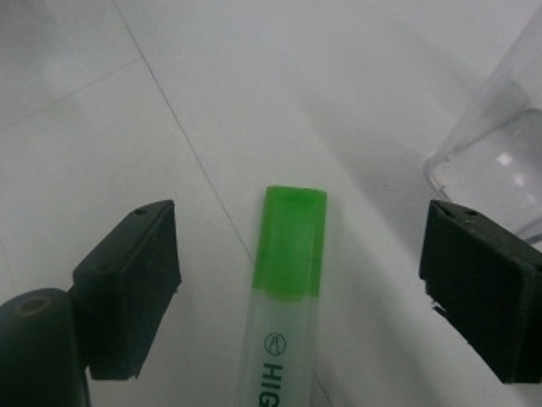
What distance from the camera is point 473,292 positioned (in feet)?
0.264

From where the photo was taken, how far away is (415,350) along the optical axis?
0.129 metres

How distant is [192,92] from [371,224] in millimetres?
102

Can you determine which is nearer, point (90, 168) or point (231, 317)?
point (231, 317)

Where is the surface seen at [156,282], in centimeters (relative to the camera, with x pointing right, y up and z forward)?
(-2.6, -1.8, 8.4)

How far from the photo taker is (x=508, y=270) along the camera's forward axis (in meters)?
0.071

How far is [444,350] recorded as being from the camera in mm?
128

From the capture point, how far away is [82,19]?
193mm

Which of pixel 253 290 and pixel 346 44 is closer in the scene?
pixel 253 290

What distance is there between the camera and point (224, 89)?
17.3 centimetres

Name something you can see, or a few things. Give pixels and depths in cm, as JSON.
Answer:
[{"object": "green-capped highlighter", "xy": [287, 287], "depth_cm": 12.6}]

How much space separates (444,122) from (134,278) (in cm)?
14.2

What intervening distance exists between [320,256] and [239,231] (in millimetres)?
36

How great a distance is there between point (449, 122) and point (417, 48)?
4.1 cm

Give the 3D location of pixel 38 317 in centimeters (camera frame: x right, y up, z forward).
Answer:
(-3.9, -1.9, 6.1)

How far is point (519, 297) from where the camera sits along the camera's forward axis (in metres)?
0.068

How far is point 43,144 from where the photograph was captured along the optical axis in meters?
0.171

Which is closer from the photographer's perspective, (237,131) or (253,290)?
(253,290)
